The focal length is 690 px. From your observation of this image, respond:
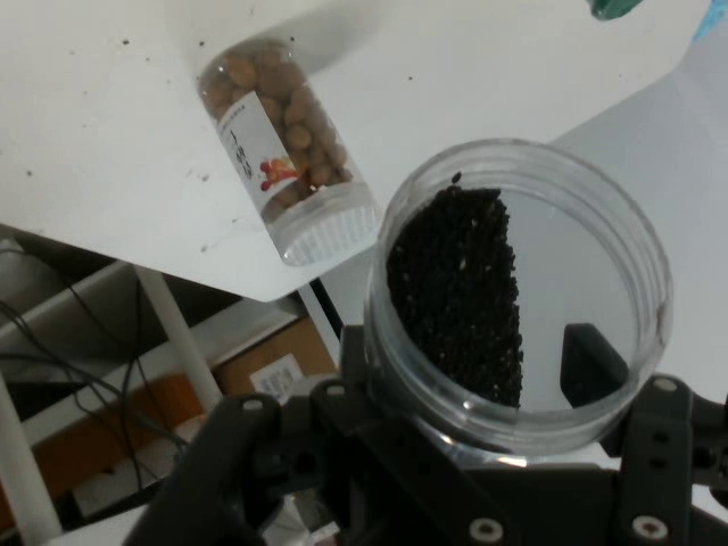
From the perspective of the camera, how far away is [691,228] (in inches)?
40.81

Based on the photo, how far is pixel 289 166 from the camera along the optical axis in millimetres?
374

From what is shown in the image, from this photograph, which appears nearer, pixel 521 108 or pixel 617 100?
pixel 521 108

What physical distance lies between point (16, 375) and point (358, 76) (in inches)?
48.76

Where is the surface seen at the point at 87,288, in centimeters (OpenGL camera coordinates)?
(-55.0, -3.2, -137.0)

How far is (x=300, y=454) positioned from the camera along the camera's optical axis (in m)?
0.138

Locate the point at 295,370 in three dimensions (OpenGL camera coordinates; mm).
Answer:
(-144, -201, -1407)

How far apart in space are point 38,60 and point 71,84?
0.026m

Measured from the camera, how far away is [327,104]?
505mm

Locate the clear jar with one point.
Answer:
(519, 291)

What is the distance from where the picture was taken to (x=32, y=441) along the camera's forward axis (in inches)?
50.51

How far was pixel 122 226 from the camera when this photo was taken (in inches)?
20.52

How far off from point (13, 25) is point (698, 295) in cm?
99.0

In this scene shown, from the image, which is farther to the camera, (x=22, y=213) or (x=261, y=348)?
(x=261, y=348)

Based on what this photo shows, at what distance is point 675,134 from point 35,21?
95.6 cm

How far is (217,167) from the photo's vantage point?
1.675 feet

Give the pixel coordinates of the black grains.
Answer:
(455, 291)

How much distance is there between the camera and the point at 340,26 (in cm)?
42.7

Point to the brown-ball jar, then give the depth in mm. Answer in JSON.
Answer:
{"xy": [283, 142], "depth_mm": 378}

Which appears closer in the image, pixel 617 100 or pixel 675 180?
pixel 617 100
